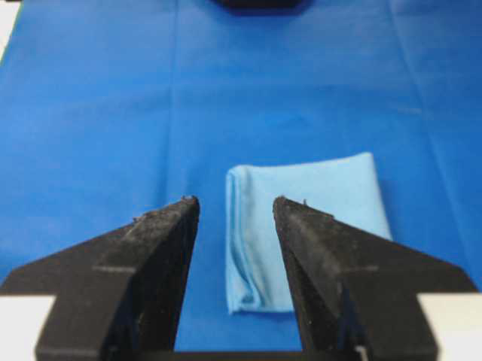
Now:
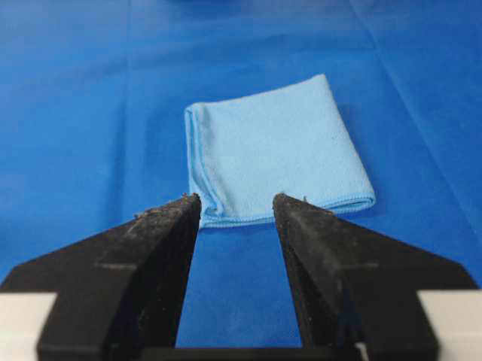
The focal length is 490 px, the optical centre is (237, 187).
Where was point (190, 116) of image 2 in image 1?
[232, 181]
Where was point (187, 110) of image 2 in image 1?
[230, 172]
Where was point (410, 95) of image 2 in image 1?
[453, 177]
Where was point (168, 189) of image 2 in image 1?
[206, 259]
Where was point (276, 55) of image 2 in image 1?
[322, 109]
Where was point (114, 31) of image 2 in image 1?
[160, 58]
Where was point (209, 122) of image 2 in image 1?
[251, 189]
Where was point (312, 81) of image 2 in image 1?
[357, 159]
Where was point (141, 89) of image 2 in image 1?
[185, 135]
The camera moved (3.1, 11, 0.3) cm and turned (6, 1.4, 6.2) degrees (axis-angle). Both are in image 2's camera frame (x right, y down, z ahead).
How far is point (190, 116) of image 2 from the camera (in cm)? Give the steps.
In image 1: (232, 181)
Lens distortion: small
Corrected for the turn = (232, 181) rotated by (-6, -1.4, -6.2) degrees = (222, 234)
Parallax in y = 234 - 116 = 118 px
Pixels from centre = 234 - 187 = 47 px
Depth = (focal length × move down - pixels from centre × move ahead) / parallax = (490 × 11 - 47 × 0.3) / 118 = (5390 - 14.1) / 118 = 5375.9 / 118 = 45.6 cm
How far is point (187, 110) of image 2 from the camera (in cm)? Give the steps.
In image 1: (230, 172)
Lens distortion: small
Corrected for the turn = (230, 172) rotated by (-6, -1.4, -6.2) degrees = (219, 225)
Parallax in y = 225 - 110 = 115 px
Pixels from centre = 225 - 187 = 38 px
Depth = (focal length × move down - pixels from centre × move ahead) / parallax = (490 × 11 - 38 × 0.3) / 115 = (5390 - 11.4) / 115 = 5378.6 / 115 = 46.8 cm
